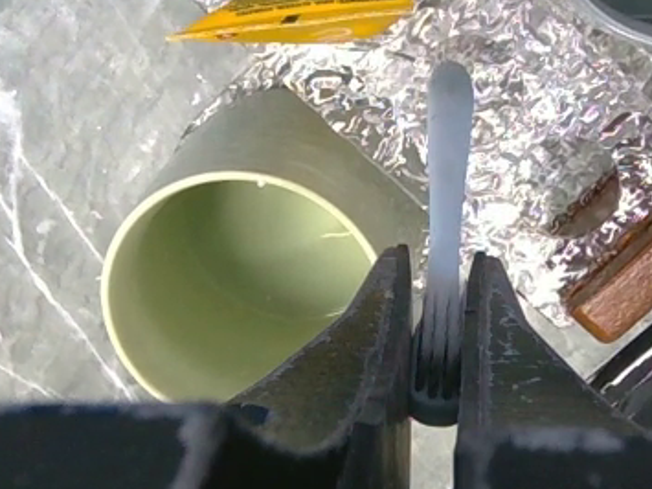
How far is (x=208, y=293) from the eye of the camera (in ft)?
1.035

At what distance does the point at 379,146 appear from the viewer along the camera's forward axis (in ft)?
0.830

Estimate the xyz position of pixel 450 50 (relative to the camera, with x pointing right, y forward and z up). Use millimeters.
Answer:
(38, 238, 60)

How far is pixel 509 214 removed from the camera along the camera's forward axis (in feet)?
0.830

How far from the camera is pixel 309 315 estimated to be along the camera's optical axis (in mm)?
335

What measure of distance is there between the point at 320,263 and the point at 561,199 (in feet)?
0.409

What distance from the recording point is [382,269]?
13.0cm

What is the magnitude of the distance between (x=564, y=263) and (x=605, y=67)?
6.7 cm

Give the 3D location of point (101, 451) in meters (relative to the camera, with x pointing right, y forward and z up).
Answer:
(-0.009, 0.037, -0.009)

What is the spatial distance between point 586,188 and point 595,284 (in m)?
0.032

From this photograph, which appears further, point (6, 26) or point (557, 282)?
point (6, 26)

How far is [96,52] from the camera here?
32.7cm

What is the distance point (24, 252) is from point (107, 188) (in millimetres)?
49

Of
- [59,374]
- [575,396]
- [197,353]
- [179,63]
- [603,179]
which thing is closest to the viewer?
[575,396]

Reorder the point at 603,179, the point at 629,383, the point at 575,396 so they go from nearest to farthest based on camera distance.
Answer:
the point at 575,396, the point at 603,179, the point at 629,383

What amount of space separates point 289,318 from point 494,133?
126 mm

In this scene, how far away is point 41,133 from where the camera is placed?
0.345m

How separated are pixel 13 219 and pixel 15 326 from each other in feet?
0.167

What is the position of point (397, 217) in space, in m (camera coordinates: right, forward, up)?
(0.024, 0.262, 0.009)

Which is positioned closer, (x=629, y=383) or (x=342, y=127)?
(x=342, y=127)

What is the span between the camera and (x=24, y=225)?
1.191 ft

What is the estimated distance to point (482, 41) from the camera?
9.28 inches

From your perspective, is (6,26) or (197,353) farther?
(6,26)
